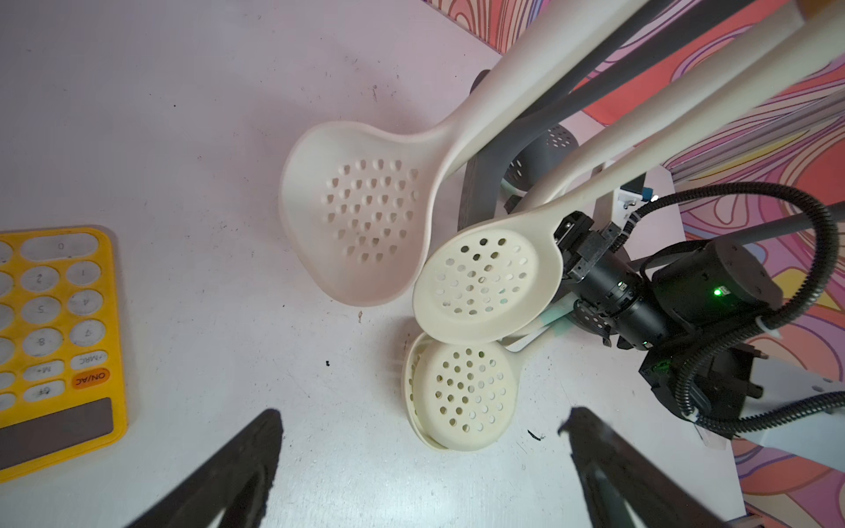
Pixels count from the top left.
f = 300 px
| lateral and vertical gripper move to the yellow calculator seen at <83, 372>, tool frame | 8.5 in to the left and 2.2 in down. |
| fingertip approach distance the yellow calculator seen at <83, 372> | 2.9 in. |
